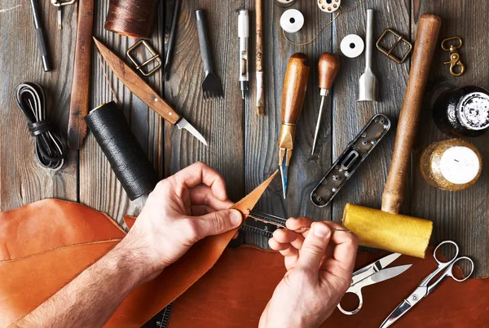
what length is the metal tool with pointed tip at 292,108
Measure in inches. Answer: Best guess, 6.4 inches.
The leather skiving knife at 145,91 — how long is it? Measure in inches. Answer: It comes to about 7.0 inches.
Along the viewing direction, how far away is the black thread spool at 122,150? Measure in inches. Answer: 31.7 inches or so.
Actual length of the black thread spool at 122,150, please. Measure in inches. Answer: It comes to about 4.3 inches.
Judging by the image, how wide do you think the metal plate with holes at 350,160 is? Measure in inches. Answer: Close to 1.0 inches.
